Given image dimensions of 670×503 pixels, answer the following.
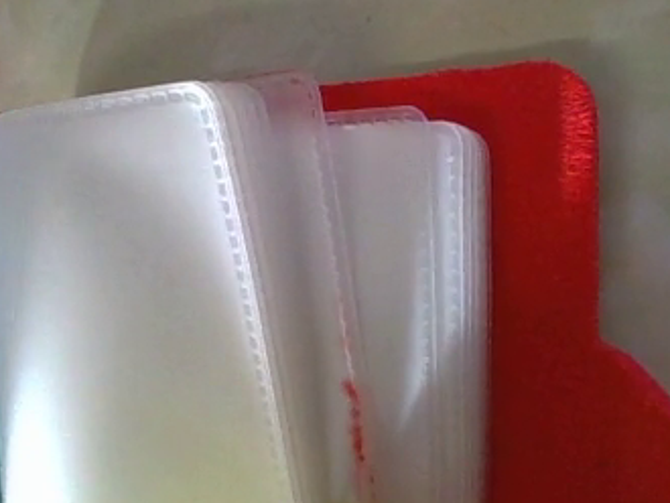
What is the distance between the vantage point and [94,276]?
92mm

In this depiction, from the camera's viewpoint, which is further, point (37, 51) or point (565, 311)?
point (37, 51)

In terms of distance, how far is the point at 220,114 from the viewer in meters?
0.08

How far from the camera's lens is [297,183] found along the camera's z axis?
0.09 metres

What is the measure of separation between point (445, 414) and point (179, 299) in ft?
0.10

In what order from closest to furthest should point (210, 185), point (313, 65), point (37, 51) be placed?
point (210, 185)
point (313, 65)
point (37, 51)

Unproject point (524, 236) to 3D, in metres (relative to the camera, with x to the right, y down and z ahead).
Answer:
(0.020, -0.002, 0.086)

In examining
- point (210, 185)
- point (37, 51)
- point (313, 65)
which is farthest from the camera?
point (37, 51)

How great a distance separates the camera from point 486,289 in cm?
8.7

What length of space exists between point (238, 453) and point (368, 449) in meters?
0.01

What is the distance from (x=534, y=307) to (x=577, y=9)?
0.109 ft

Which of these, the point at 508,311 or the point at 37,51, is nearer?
the point at 508,311

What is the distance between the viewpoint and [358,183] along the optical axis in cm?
8.6

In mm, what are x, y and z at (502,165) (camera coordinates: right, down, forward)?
(18, -9, 87)

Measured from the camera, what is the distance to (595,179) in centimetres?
8.5

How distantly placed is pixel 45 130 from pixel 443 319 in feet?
0.17

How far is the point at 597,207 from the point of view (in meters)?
0.09

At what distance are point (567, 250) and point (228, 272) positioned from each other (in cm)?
3.6

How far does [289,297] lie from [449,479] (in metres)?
0.03

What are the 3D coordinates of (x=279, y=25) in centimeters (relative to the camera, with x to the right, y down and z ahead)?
(-0.8, -3.1, 10.7)

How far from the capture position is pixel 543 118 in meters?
0.09

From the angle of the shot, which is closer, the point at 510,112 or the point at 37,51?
the point at 510,112

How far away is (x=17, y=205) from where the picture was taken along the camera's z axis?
9.6 cm
